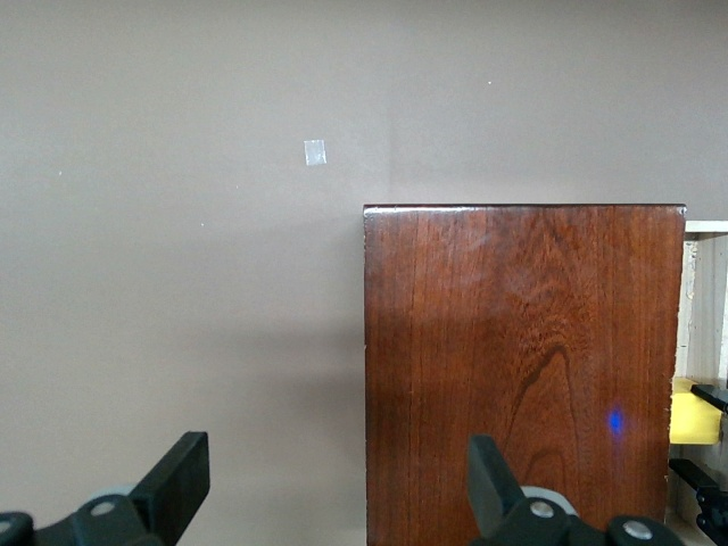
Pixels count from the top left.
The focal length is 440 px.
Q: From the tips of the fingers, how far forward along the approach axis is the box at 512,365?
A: approximately 19.1 centimeters
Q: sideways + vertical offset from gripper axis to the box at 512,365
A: 12.7 centimeters right, then 2.6 centimeters down
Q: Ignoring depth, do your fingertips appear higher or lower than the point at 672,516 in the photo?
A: higher
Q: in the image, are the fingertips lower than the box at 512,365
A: yes
